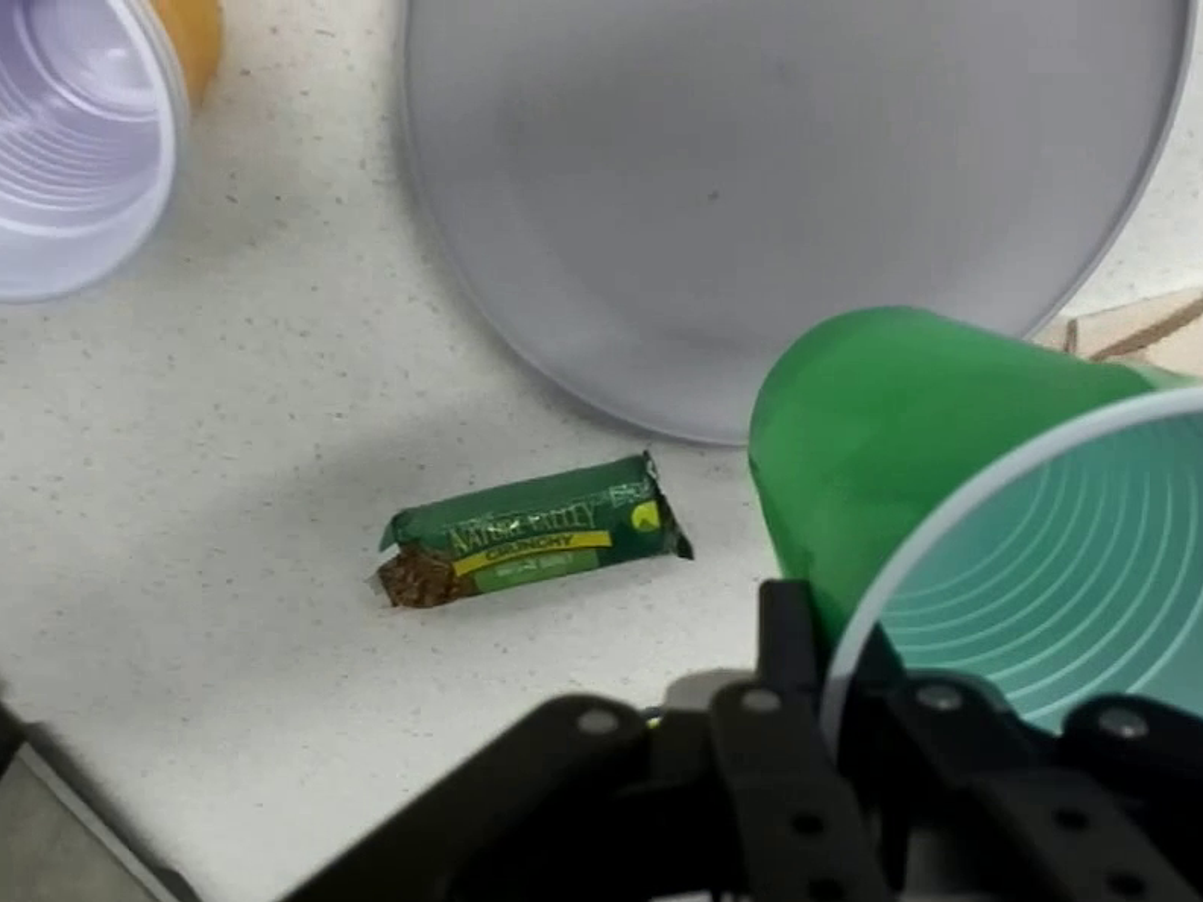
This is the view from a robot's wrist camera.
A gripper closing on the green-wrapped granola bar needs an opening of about 4.2 centimetres.
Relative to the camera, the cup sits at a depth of 15.8 centimetres.
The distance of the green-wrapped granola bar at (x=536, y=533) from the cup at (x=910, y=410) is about 30.5 centimetres.
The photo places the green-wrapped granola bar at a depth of 45.5 centimetres.
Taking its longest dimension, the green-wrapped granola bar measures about 11.7 centimetres.
